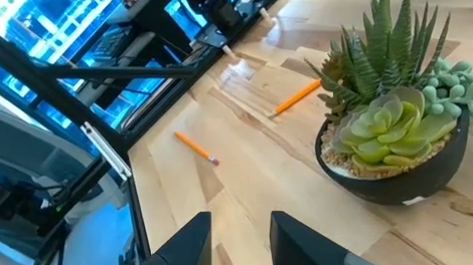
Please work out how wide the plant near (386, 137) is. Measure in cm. Around 5.9 cm.
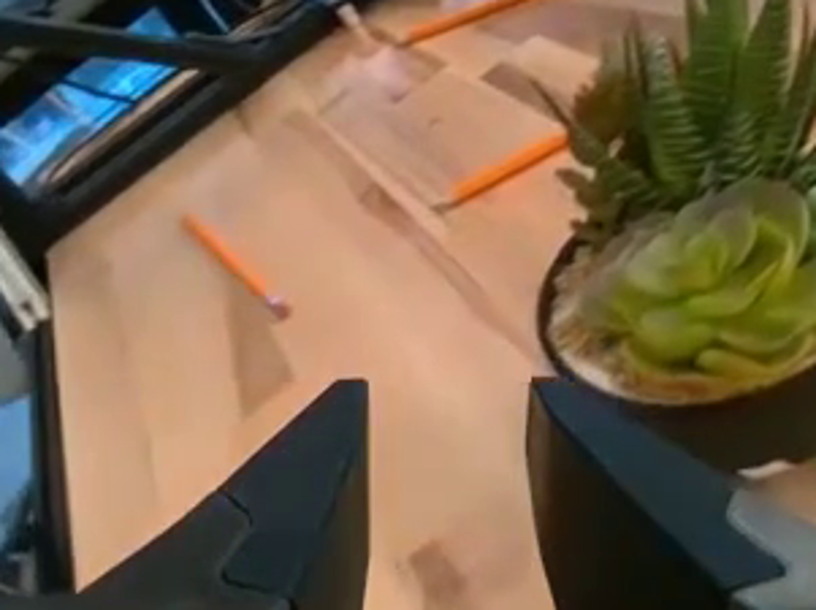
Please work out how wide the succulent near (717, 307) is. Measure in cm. Around 6.1 cm.
